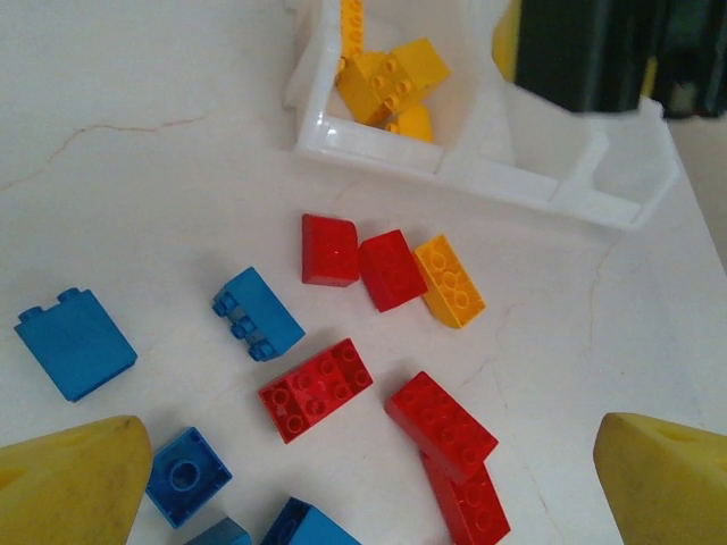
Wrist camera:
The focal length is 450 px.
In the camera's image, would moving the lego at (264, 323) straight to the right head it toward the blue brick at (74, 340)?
no
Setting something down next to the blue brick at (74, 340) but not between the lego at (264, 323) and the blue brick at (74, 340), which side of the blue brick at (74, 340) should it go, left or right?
left
